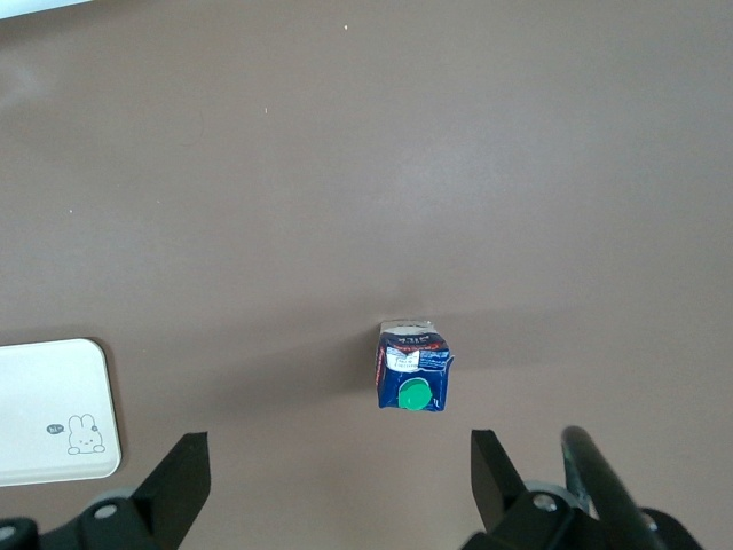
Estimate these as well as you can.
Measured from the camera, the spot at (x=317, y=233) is 633 mm away.
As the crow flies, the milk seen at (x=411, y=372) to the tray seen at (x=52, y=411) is 594 mm.
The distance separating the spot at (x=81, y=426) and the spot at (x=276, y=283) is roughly 381 mm.
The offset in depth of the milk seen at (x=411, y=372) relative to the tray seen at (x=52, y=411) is -239 mm.
